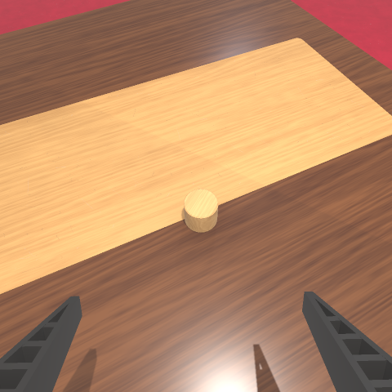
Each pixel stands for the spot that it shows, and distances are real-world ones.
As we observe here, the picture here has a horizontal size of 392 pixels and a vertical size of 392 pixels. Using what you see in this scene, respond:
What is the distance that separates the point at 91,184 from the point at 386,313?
32.0cm

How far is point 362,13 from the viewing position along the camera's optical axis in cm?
189.8

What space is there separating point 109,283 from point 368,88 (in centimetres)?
42.6

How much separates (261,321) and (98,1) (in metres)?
2.25

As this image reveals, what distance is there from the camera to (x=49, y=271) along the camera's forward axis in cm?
31.7

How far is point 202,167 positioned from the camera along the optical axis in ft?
1.27

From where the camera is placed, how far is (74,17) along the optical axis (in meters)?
0.58

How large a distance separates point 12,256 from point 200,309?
0.19 meters

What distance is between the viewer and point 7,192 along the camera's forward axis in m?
0.37

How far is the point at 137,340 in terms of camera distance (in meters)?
0.28

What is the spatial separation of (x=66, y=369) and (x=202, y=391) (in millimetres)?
111

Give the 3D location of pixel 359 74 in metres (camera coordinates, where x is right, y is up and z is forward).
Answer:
(0.238, 0.176, 0.482)

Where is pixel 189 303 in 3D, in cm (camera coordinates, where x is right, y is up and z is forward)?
(-0.6, -9.7, 29.9)

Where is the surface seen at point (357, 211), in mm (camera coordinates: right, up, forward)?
(171, -16, 352)

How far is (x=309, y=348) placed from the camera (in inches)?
10.88

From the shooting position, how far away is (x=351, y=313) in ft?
0.96

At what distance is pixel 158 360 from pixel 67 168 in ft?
0.77

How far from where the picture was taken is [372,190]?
0.37 meters
